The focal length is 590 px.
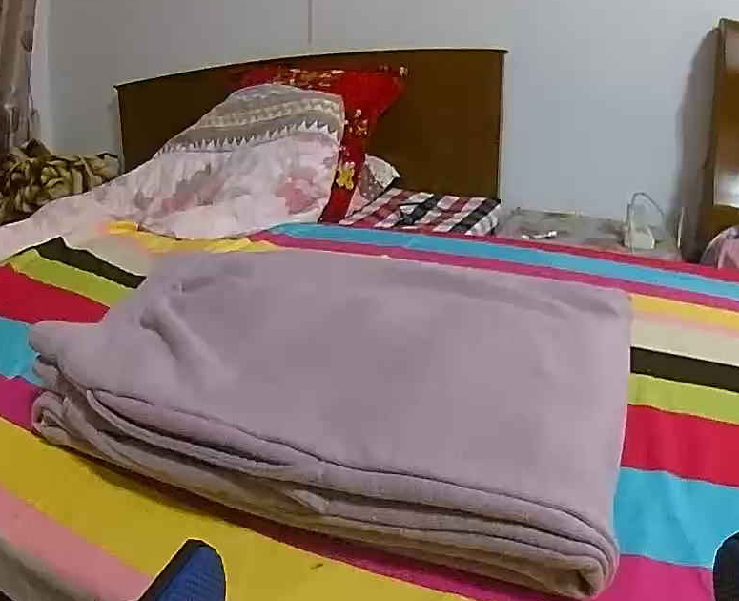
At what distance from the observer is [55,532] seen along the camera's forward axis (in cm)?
23.5

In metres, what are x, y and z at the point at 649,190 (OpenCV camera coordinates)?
(0.804, -0.346, 1.581)

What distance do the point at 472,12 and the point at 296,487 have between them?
169.8cm

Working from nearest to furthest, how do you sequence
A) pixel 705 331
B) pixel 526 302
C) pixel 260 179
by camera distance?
pixel 526 302 → pixel 705 331 → pixel 260 179

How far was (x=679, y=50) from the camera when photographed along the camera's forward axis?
1.41 metres

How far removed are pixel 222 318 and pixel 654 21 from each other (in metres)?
1.61

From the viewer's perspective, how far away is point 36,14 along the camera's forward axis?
6.720 feet

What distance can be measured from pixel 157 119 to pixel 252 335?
2.04 meters

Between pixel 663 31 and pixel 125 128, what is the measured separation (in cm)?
192.0

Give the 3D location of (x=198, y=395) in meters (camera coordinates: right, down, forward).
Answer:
(-0.079, 0.041, 0.262)

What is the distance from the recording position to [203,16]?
1.91 metres

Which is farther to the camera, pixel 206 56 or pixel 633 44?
pixel 206 56

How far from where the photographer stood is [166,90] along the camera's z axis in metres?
2.02

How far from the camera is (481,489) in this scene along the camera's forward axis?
193 mm

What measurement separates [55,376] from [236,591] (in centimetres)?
17.5

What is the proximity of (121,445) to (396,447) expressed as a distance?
0.441 ft

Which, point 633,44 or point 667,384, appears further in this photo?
point 633,44

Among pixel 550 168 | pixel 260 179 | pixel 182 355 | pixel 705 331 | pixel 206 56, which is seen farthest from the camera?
pixel 206 56

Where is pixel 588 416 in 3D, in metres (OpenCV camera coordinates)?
(0.095, 0.050, 0.243)

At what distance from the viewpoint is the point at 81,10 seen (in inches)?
81.60

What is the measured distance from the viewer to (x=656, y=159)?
154.6cm

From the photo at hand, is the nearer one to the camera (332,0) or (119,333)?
(119,333)

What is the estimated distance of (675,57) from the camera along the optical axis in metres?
1.43
